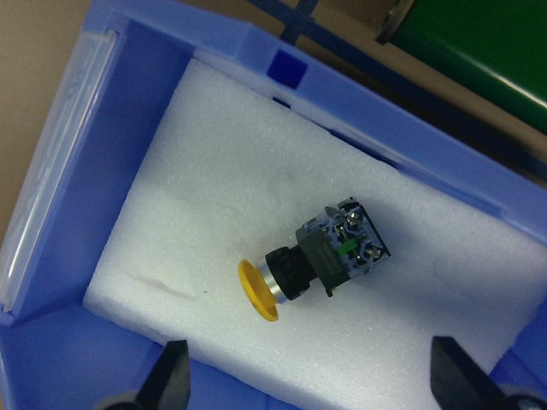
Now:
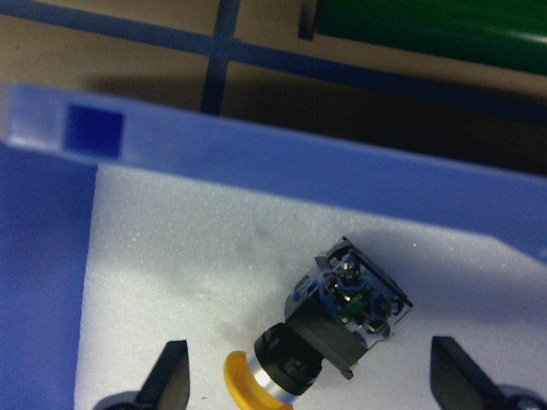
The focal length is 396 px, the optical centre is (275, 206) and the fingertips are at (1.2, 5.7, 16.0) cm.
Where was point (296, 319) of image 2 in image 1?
[306, 243]
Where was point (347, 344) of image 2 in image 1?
[337, 270]
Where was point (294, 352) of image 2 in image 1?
[297, 267]
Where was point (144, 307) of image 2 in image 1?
[180, 208]
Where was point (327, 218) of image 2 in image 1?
[342, 180]
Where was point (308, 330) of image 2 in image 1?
[312, 254]
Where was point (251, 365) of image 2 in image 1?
[262, 269]
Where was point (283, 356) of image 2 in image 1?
[289, 267]
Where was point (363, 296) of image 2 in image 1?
[358, 240]
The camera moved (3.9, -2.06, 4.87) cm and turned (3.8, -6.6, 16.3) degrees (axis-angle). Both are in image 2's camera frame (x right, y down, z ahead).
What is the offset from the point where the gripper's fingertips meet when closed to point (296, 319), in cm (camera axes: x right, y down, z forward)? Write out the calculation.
In image 1: (306, 243)
Lens distortion: small
Without the rotation = (306, 243) rotated by (-3.8, 6.6, -16.3) degrees = (366, 253)
Parallax in x = 366 - 296 = 70 px
Pixels from centre = 366 - 275 = 91 px
Depth = (focal length · move right - pixels from centre · move ahead) / parallax = (396 · 3.9 - 91 · 4.87) / 70 = (1544.4 - 443.17) / 70 = 1101.23 / 70 = 15.7 cm
Right of the camera = (x - centre x) · depth / focal length = (296 - 275) · 15.7 / 396 = 0.8 cm
Down from the camera = (y - centre y) · depth / focal length = (319 - 206) · 15.7 / 396 = 4.5 cm
Offset = (right, down, depth) - fingertips = (0.8, 4.5, 15.7) - (1.2, 5.7, 16.0) = (-0.4, -1.2, -0.3) cm
Between the fingers? maybe
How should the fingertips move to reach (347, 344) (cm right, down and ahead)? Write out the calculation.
In image 1: (337, 270)
Lens distortion: small
Without the rotation = (337, 270) rotated by (-3.8, 6.6, -16.3) degrees = (405, 272)
Parallax in y = 272 - 344 = -72 px
Pixels from centre = 272 - 206 = 66 px
Depth = (focal length · move down - pixels from centre · move ahead) / parallax = (396 · (-2.06) - 66 · 4.87) / (-72) = (-815.76 - 321.42) / (-72) = -1137.18 / (-72) = 15.8 cm
Right of the camera = (x - centre x) · depth / focal length = (347 - 275) · 15.8 / 396 = 2.9 cm
Down from the camera = (y - centre y) · depth / focal length = (344 - 206) · 15.8 / 396 = 5.5 cm
Offset = (right, down, depth) - fingertips = (2.9, 5.5, 15.8) - (1.2, 5.7, 16.0) = (1.7, -0.2, -0.2) cm
Between the fingers? yes
